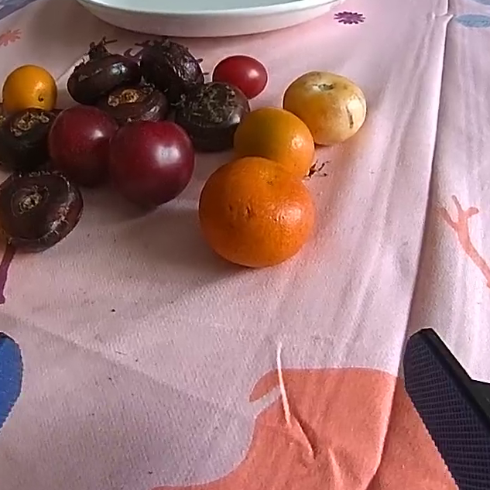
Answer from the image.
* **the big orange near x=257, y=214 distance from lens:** 17.6cm
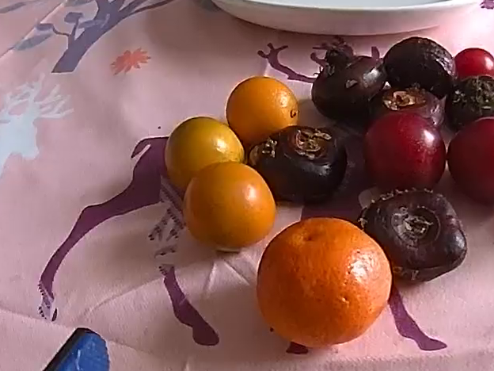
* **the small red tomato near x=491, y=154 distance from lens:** 20.1cm
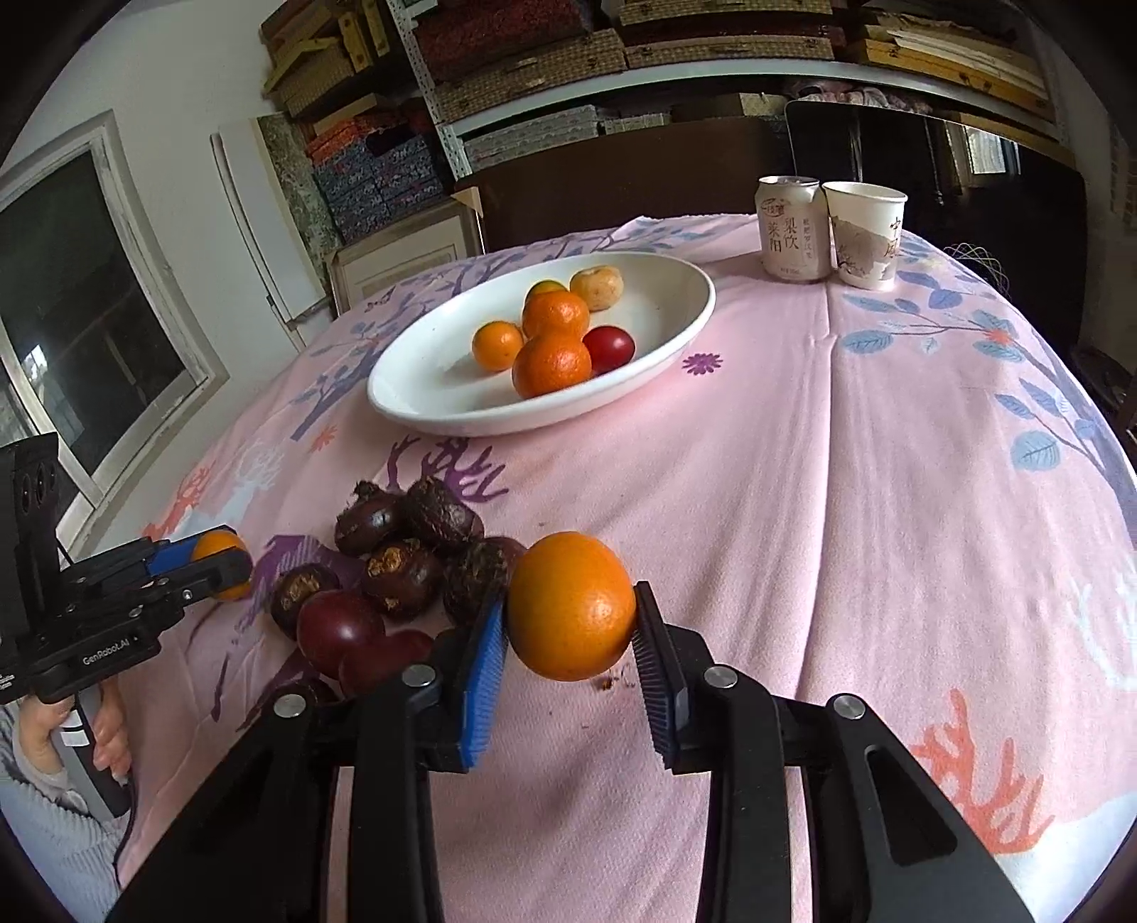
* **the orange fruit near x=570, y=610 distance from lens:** 10.0cm
